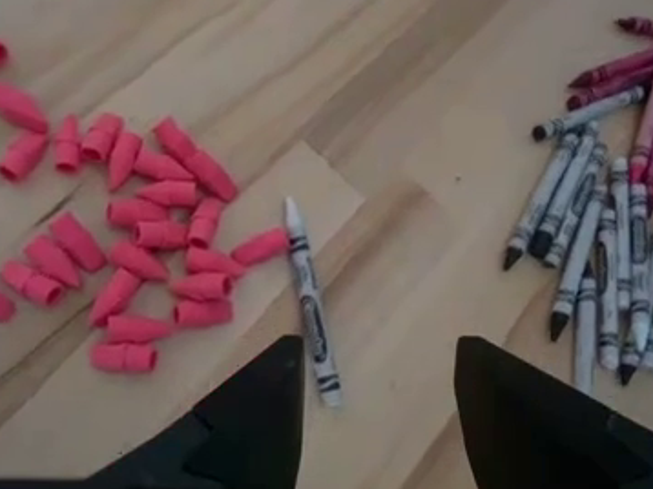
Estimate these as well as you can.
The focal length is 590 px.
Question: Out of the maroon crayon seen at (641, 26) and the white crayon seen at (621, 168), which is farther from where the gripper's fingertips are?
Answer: The maroon crayon

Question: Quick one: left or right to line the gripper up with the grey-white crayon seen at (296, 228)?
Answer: Left

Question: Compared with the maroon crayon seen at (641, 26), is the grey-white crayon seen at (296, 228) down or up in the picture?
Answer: Down

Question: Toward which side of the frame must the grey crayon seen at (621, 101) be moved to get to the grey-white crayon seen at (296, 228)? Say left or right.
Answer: Left

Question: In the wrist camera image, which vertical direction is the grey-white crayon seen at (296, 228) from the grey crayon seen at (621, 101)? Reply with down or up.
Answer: Down

